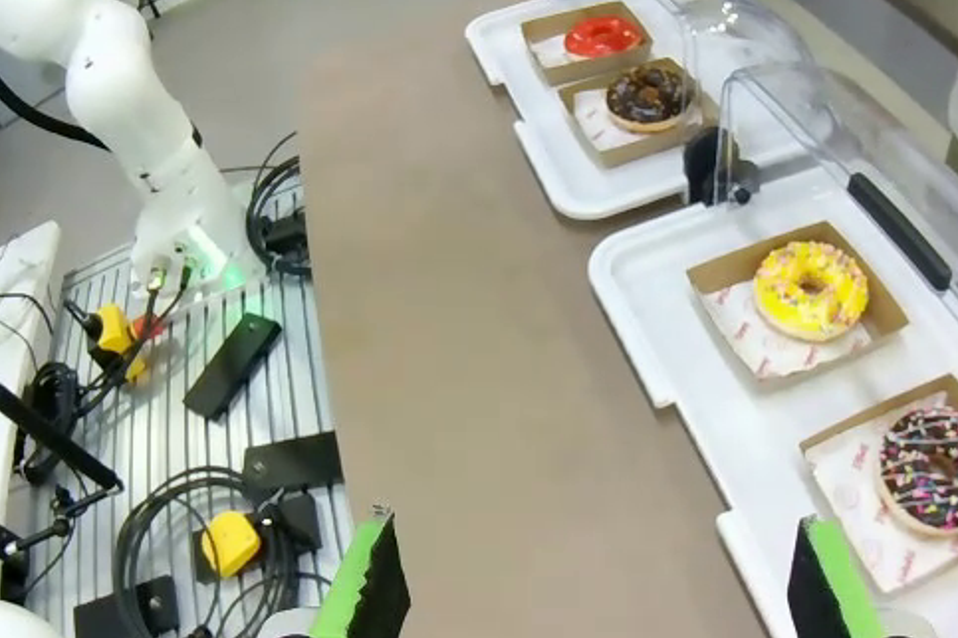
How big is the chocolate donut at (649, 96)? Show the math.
True size ≈ 8.3 cm
Opposite edges: (607, 99), (683, 99)
Apparent size = 683 - 607 = 76 px
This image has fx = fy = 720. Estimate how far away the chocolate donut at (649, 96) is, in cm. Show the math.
Depth = focal length · true size / apparent size = 720 · 8.3 / 76 = 78.6 cm
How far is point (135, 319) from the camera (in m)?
0.91
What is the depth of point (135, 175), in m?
0.80
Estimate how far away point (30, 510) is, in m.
0.75
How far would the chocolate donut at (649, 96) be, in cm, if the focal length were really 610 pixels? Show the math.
Depth = focal length · true size / apparent size = 610 · 8.3 / 76 = 66.6 cm
